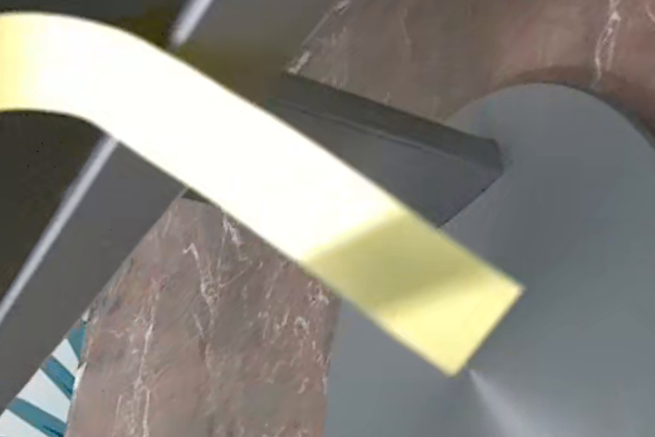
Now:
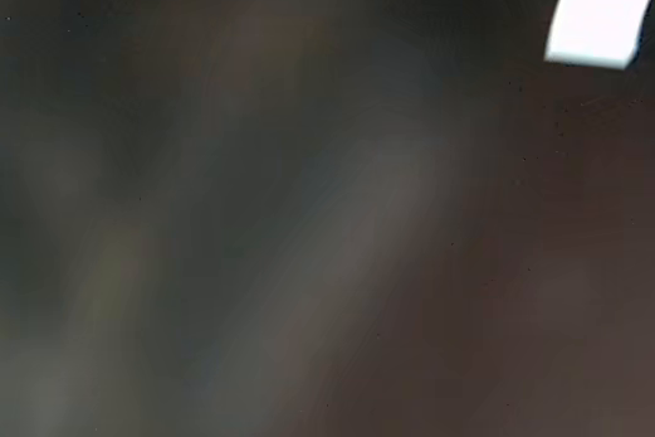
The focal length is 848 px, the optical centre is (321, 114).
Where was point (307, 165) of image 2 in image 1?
out of view
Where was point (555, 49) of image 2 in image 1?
out of view
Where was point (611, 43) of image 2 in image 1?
out of view
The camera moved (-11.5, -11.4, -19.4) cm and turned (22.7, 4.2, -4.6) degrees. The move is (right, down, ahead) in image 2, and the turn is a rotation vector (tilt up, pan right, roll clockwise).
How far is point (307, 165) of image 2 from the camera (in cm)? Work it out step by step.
Same point in image 1: out of view, so can't triangulate
Depth ~ 20.2 cm
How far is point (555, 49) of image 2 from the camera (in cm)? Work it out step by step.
Same point in image 1: out of view, so can't triangulate
Depth ~ 19.1 cm
